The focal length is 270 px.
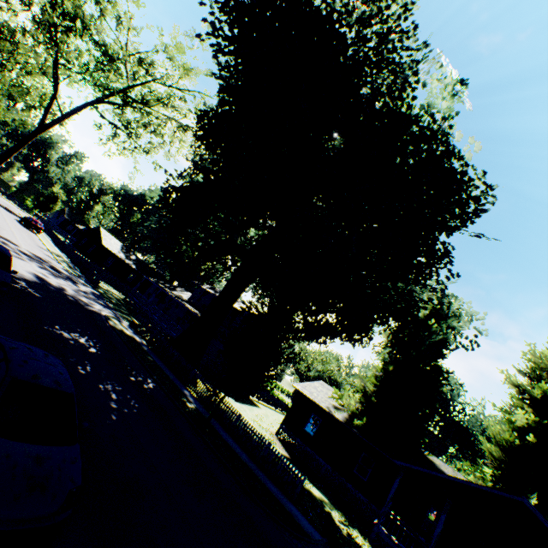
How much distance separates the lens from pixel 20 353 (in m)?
5.77

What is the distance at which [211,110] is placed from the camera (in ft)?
80.1

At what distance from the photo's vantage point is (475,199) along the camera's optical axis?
14477mm

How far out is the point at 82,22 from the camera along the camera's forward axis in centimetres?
2161

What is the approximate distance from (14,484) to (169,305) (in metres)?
41.3

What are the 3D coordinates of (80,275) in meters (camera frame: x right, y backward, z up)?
(-22.80, -32.22, -0.15)

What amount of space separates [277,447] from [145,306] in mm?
25299

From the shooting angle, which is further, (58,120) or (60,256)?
(60,256)

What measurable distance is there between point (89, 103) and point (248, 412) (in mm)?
32455

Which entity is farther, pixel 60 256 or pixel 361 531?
pixel 60 256

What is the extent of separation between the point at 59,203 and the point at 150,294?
2536 cm

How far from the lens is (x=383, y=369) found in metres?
25.5

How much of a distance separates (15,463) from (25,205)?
81.5m

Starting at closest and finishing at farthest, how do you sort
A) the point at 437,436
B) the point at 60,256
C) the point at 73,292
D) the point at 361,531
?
the point at 361,531, the point at 73,292, the point at 60,256, the point at 437,436

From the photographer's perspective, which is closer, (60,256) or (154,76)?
(154,76)

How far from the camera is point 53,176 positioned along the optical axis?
243 ft

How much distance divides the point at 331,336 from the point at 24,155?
94.2m

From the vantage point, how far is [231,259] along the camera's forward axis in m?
30.5

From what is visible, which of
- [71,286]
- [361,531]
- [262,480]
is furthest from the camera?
[71,286]

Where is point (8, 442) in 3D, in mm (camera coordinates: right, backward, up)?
(-4209, -4352, -2672)

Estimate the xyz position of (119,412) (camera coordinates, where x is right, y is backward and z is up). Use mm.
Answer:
(-5654, -10023, -5059)

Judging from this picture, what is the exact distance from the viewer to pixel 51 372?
19.3 ft

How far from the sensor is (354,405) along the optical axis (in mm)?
24531
